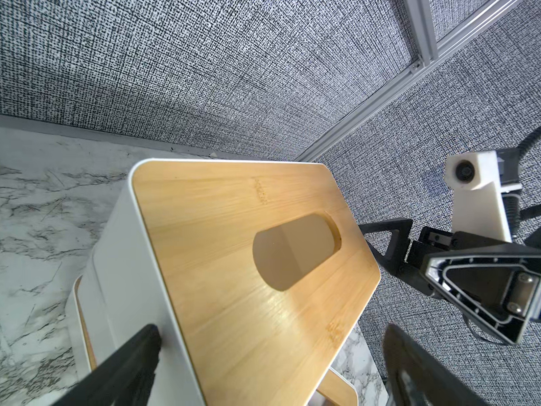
Determine the lateral and vertical displacement of the end effector required to align it with the tan bamboo lid at (x=252, y=252) in the end effector's frame. I need it in inches.
0.3 inches to the left, 0.5 inches up
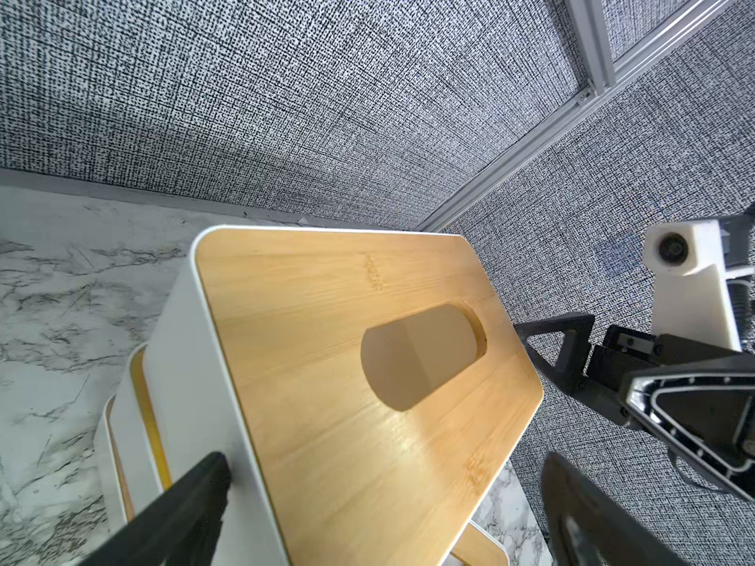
Determine the lateral and vertical displacement of the end effector required to align it with the top tissue box at (x=332, y=366) in the end effector's frame. I need it in inches.
0.6 inches to the left, 0.6 inches up
